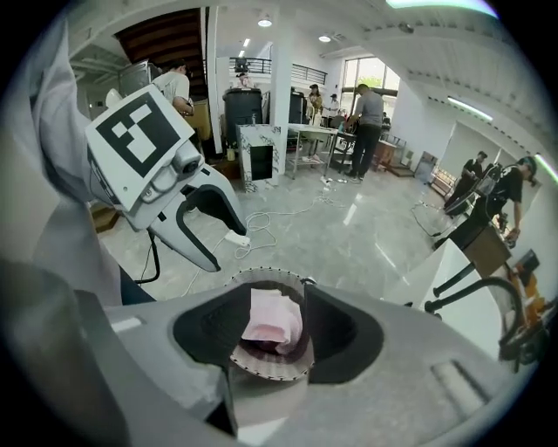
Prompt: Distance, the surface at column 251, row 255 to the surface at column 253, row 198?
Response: Around 81.6cm.

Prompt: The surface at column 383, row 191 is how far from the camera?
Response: The camera is 203.9cm from the surface at column 383, row 191.

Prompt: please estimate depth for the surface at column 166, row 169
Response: The surface at column 166, row 169 sits about 10.3cm away.

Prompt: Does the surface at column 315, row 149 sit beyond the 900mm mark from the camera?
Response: Yes

